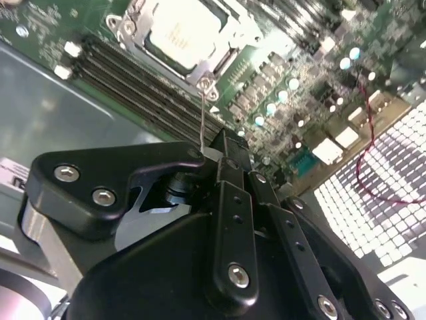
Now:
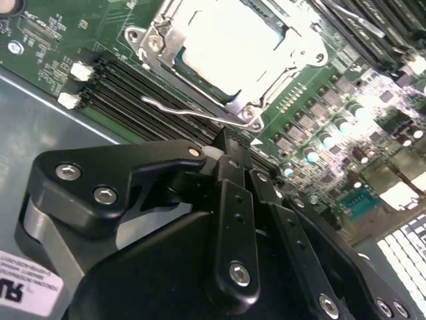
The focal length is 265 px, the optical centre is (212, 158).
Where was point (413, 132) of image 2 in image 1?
[336, 99]
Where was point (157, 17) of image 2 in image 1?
[129, 7]
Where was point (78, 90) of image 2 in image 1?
[70, 63]
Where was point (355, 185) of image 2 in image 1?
[297, 145]
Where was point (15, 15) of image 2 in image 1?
[22, 5]
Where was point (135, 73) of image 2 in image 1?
[115, 52]
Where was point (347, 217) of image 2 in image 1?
[296, 175]
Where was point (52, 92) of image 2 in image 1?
[50, 67]
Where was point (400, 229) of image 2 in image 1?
[329, 178]
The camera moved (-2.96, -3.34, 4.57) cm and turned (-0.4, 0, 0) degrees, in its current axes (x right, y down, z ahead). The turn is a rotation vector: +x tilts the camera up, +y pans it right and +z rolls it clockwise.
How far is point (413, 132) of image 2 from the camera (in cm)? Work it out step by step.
Match in image 1: (336, 99)
Lens distortion: small
Corrected for the turn = (336, 99) rotated by (0.4, 0, 0) degrees = (336, 97)
Parallax in x = 336 − 413 = -77 px
Pixels from centre = 336 − 212 = 124 px
Depth = (focal length × move right − pixels from centre × move ahead) / parallax = (265 × (-2.96) − 124 × 4.57) / (-77) = (-784.4 − 566.68) / (-77) = -1351.08 / (-77) = 17.5 cm
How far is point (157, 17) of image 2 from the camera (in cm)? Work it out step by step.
Match in image 1: (129, 7)
Lens distortion: small
Corrected for the turn = (129, 7) rotated by (0.4, 0, 0) degrees = (129, 5)
Parallax in x = 129 − 157 = -28 px
Pixels from centre = 129 − 212 = -83 px
Depth = (focal length × move right − pixels from centre × move ahead) / parallax = (265 × (-2.96) − (-83) × 4.57) / (-28) = (-784.4 − (-379.31)) / (-28) = -405.09 / (-28) = 14.5 cm
